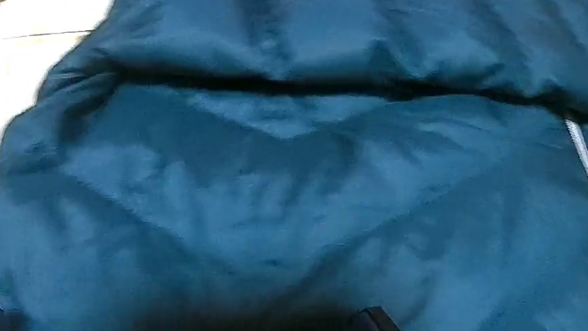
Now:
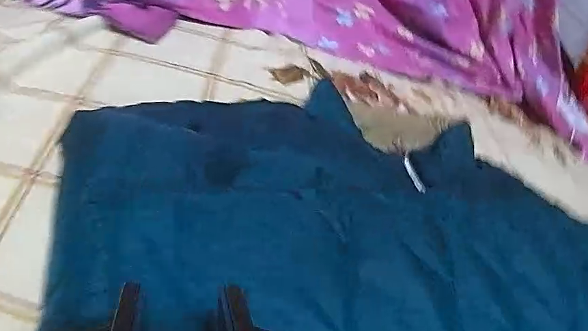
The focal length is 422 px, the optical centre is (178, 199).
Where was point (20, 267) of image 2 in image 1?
[82, 14]
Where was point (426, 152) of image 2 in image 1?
out of view
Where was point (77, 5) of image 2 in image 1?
out of view
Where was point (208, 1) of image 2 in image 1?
out of view
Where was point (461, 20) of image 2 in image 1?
out of view
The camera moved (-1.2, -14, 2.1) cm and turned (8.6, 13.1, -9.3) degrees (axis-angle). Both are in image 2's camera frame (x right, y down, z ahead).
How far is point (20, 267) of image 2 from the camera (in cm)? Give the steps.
Same point in image 1: (82, 14)
Lens distortion: too large to triangulate
Depth ≈ 23.6 cm
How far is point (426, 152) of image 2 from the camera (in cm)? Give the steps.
Same point in image 1: out of view, so can't triangulate
Depth ≈ 33.6 cm
